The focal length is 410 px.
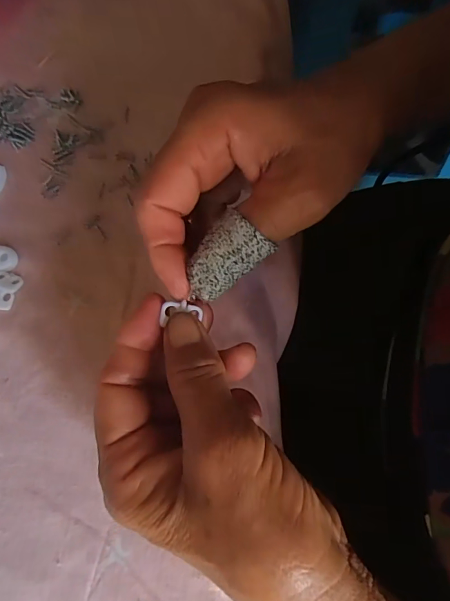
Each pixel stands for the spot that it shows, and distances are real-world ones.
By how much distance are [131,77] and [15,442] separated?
0.243m

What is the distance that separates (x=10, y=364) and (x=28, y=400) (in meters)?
0.024

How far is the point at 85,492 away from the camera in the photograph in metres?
0.201

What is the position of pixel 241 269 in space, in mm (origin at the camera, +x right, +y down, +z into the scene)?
(7, -12, 179)

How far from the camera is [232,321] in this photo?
235mm

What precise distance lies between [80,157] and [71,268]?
7.6 cm

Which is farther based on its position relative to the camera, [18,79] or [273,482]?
[18,79]

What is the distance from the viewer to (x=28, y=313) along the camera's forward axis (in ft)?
0.776

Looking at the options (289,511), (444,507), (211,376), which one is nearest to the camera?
(289,511)

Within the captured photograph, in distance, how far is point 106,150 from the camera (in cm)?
27.4

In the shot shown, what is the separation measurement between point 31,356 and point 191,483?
136 millimetres

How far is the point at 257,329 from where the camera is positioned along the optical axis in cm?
24.0

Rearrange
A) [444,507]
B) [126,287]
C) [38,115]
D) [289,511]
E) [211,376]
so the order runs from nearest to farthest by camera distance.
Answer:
1. [289,511]
2. [211,376]
3. [444,507]
4. [126,287]
5. [38,115]

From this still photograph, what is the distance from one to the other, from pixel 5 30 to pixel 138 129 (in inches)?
4.73

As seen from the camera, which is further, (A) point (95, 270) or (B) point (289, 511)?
(A) point (95, 270)

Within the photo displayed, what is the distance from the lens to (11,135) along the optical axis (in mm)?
276

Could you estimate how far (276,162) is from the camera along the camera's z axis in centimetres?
17.7

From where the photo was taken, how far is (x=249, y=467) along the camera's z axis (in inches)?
5.18

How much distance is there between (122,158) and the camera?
0.272m

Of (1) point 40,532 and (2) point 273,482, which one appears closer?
(2) point 273,482

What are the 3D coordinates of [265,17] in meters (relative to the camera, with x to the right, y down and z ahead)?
(0.028, -0.197, 0.311)

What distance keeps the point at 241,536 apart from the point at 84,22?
338 mm

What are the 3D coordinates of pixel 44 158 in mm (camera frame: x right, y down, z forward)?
(-115, -89, 272)
